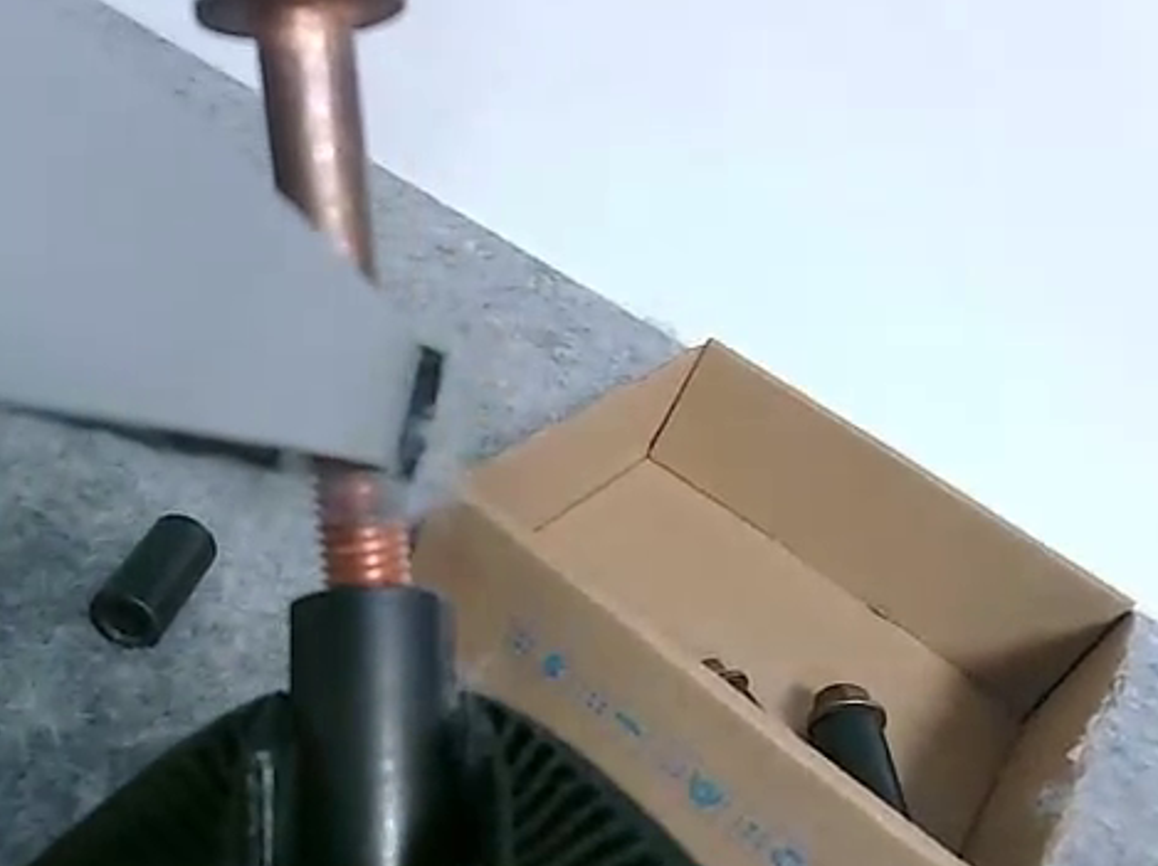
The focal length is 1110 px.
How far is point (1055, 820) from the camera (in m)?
0.24
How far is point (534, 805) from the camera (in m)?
0.11
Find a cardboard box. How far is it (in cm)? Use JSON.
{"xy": [699, 516], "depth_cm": 38.2}
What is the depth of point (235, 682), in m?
0.27
